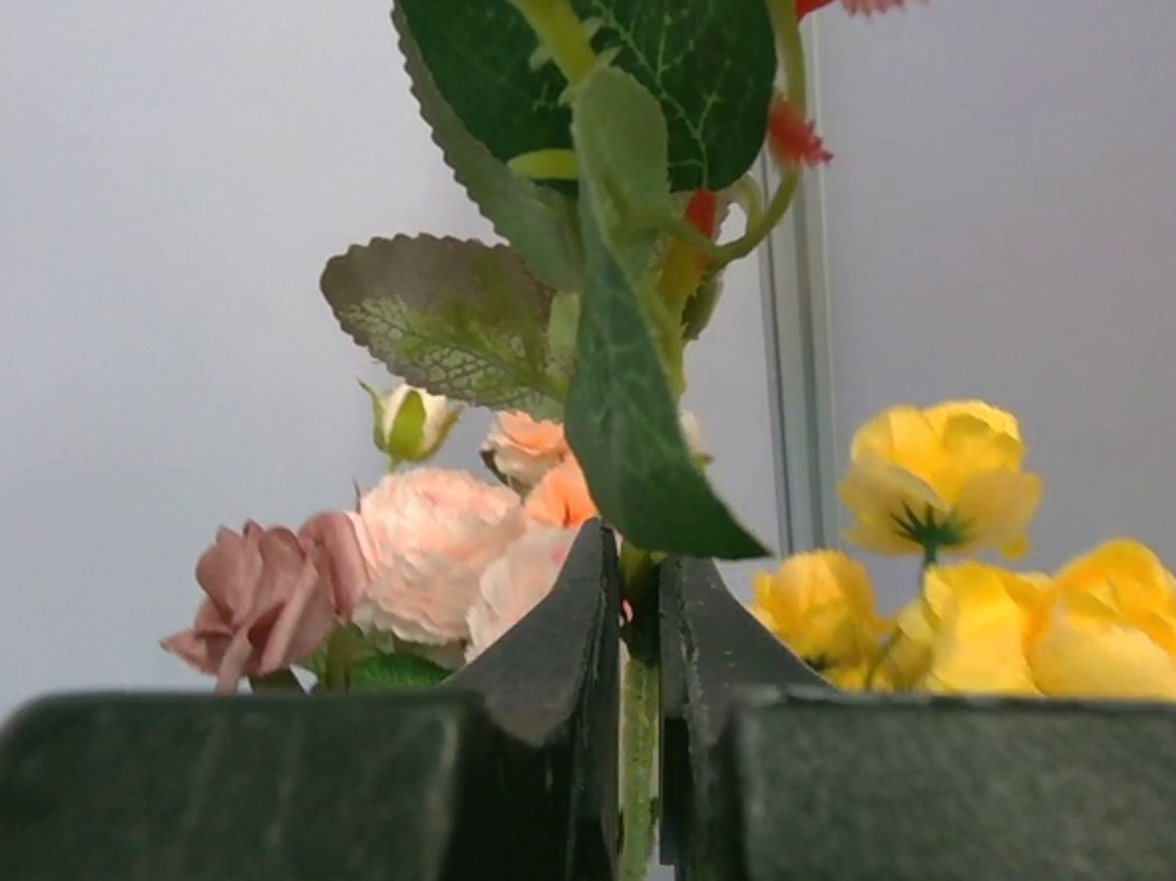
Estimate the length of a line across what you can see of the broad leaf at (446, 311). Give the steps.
True size: about 2.3 cm
Opposite edges: (432, 391), (459, 242)
Size in the image = sqrt((459 - 432)^2 + (391 - 242)^2) = 151 px
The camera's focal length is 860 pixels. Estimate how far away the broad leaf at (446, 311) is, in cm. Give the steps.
Distance from the camera = focal length * true size / size in the image = 860 * 2.3 / 151 = 13.1 cm
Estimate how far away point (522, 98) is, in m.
0.094
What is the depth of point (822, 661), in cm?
27.9
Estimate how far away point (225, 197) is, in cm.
43.2
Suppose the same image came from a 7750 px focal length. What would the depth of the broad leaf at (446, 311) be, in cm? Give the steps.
Distance from the camera = focal length * true size / size in the image = 7750 * 2.3 / 151 = 118.0 cm
